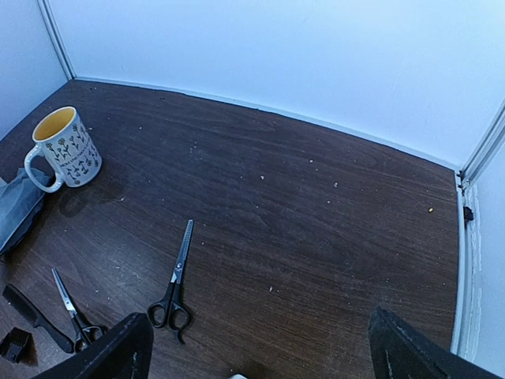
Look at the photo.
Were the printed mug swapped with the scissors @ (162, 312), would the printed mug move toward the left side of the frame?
No

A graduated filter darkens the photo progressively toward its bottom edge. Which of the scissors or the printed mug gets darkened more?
The scissors

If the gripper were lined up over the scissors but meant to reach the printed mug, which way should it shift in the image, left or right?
Left

